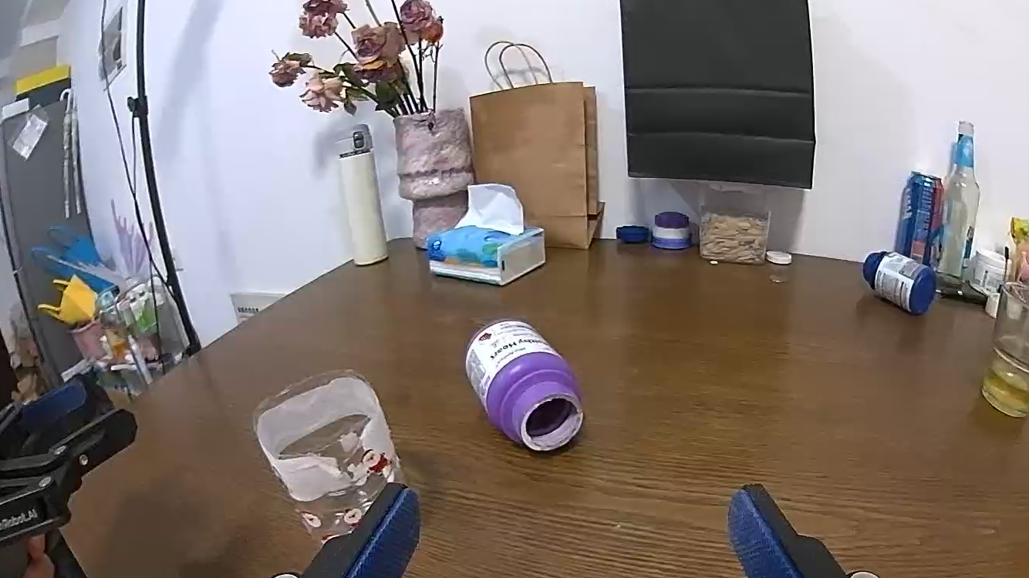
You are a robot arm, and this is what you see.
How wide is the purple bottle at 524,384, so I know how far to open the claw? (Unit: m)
About 0.06 meters

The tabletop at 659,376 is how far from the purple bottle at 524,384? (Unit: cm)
About 15 centimeters

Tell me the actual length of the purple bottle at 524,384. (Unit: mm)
About 99 millimeters

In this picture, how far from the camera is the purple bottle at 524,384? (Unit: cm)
About 28 centimeters

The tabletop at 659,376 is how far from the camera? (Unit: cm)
About 39 centimeters

